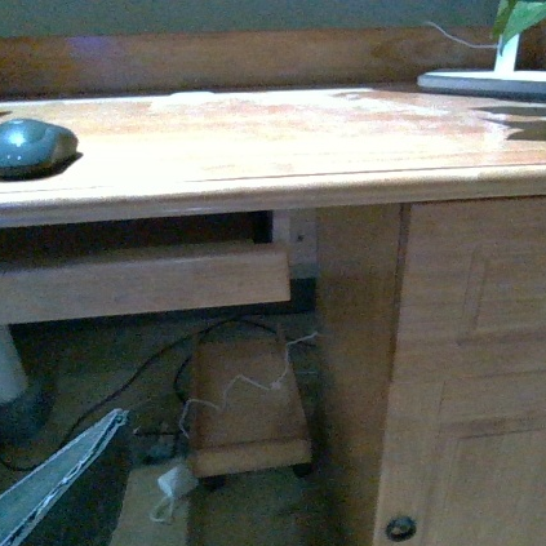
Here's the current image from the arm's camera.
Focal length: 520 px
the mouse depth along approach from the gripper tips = 325 mm
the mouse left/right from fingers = left: 228 mm
